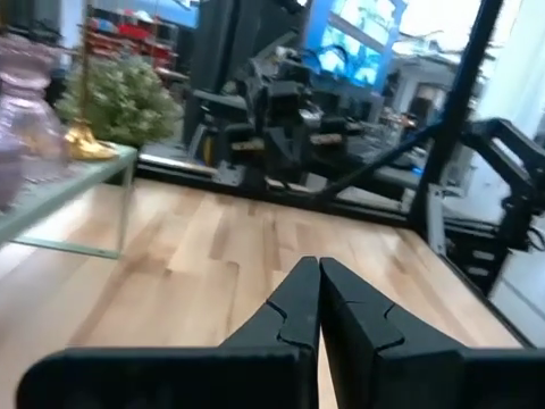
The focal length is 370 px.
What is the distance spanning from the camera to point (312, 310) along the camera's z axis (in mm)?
71

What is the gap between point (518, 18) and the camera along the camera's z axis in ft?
9.802

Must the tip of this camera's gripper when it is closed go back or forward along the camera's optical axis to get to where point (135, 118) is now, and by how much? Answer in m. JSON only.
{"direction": "forward", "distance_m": 0.634}

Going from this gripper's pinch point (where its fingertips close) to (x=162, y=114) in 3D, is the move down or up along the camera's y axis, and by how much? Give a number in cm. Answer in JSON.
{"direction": "up", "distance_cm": 20.7}

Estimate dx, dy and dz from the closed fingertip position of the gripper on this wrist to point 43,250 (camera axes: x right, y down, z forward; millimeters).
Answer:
(-272, 32, 312)

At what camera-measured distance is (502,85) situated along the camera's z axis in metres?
3.113

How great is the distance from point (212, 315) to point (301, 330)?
33.8 cm

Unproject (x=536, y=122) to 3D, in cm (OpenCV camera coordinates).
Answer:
(229.7, -71.6, 309.5)

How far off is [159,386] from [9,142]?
249 mm

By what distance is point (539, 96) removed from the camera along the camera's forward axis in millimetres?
3046

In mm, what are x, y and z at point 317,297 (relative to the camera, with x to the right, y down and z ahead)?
(10, 20, 78)

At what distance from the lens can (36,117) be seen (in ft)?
0.961

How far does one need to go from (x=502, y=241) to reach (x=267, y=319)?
3.160 feet

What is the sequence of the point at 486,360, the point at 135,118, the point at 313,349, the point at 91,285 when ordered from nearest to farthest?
the point at 486,360 < the point at 313,349 < the point at 91,285 < the point at 135,118

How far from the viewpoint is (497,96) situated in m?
3.140

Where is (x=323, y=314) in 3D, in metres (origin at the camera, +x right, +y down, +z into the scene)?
(0.012, 0.027, 0.090)

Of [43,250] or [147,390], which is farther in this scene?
[43,250]

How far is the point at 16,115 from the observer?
0.276 m

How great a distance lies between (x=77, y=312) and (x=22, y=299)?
5.3cm

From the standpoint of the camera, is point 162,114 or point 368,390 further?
point 162,114

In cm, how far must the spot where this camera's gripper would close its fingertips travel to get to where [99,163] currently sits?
34.5

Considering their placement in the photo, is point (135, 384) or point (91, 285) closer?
point (135, 384)

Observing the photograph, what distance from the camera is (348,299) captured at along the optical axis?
76 millimetres

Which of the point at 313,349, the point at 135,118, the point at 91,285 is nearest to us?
the point at 313,349

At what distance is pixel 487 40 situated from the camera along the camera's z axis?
2.356ft

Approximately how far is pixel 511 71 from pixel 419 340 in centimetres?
382.1

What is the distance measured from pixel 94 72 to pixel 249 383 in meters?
0.796
